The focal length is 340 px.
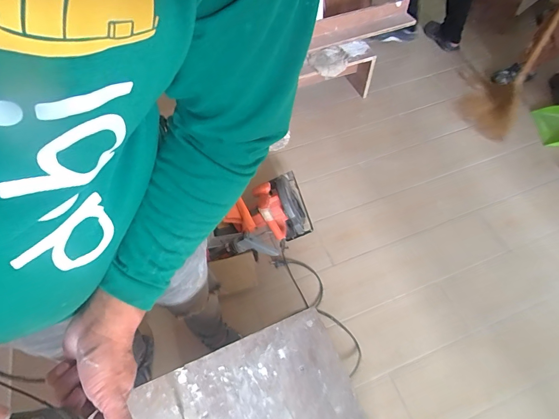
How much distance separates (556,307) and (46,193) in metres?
1.392

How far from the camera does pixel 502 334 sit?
1059mm

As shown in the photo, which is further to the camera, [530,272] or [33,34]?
[530,272]

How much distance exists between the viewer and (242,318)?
1.185 meters

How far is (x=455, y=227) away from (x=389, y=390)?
0.675m

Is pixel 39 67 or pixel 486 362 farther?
pixel 486 362

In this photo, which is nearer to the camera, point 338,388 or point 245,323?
point 338,388

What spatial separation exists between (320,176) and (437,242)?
719 mm

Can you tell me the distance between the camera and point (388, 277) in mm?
1296

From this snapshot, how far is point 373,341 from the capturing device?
112.1 cm

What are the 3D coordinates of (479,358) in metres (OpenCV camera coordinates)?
(0.622, 0.462, 1.044)

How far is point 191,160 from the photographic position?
0.335m

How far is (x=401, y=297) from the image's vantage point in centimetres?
120.4

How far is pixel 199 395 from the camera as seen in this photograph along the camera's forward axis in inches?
20.52

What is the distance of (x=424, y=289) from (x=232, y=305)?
0.694 metres

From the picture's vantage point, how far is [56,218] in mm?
215

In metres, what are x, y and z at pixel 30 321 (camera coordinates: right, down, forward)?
(-0.188, 0.085, 0.253)

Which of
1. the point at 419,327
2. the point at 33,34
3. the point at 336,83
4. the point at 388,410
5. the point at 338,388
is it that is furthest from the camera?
the point at 336,83

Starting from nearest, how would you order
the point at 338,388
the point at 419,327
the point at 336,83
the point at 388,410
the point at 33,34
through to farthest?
the point at 33,34 < the point at 338,388 < the point at 388,410 < the point at 419,327 < the point at 336,83

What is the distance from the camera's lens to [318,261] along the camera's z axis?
126.4cm

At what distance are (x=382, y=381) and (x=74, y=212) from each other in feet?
3.606

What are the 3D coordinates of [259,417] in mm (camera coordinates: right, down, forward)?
(-30, 312, 504)

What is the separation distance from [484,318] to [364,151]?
97.0cm
